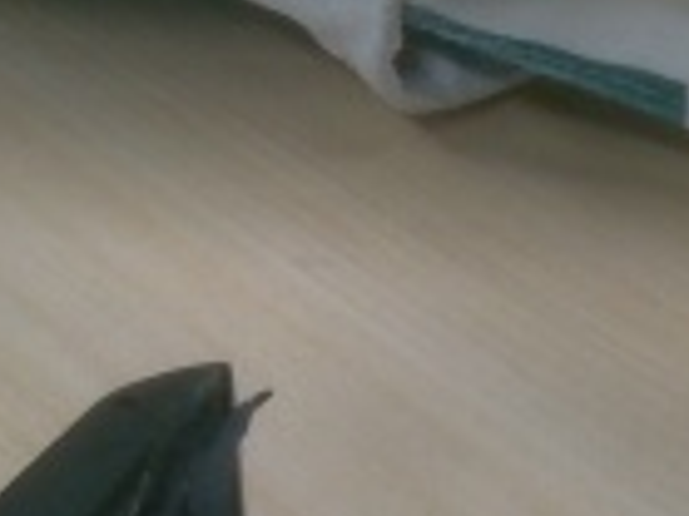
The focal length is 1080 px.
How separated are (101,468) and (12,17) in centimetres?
13.2

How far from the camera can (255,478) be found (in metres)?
0.14

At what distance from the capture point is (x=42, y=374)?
0.504 feet

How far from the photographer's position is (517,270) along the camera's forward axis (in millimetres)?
155

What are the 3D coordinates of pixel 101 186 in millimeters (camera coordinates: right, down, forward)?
(-35, -10, 171)

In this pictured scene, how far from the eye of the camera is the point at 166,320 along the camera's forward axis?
15.6 cm

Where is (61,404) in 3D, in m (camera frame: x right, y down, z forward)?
(-0.037, 0.020, 0.151)

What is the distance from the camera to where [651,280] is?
151mm

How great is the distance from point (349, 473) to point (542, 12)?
7.2cm

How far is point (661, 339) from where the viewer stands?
14.5 cm

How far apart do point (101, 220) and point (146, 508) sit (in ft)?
0.31

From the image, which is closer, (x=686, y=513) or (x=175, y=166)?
(x=686, y=513)

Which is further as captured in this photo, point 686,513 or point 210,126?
point 210,126

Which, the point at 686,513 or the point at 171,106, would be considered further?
the point at 171,106

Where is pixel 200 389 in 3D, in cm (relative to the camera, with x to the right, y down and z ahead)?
(-1.2, 1.1, 9.2)

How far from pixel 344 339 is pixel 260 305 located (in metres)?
0.01

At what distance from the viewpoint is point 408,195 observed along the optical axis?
16.4cm

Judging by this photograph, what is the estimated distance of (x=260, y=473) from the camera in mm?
141

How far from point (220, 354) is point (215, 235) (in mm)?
20

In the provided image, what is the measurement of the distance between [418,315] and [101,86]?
0.220 feet

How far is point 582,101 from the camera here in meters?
0.17
